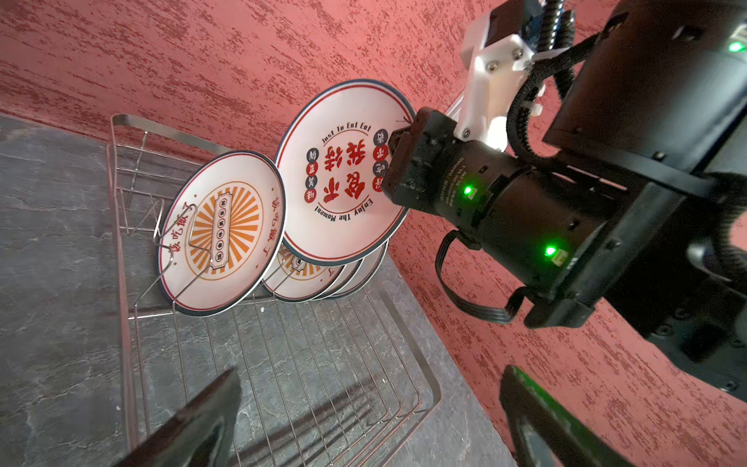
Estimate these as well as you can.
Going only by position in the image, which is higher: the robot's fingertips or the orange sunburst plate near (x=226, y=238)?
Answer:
The orange sunburst plate near (x=226, y=238).
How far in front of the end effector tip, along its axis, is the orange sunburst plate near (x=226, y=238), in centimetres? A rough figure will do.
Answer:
20cm.
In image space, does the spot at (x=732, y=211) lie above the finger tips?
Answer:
Yes.
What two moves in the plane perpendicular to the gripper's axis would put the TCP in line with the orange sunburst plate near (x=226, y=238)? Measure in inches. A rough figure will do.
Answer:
Left 6in; down 2in.
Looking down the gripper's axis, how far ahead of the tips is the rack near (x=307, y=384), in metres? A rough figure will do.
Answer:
0.17m.
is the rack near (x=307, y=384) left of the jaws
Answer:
Yes.
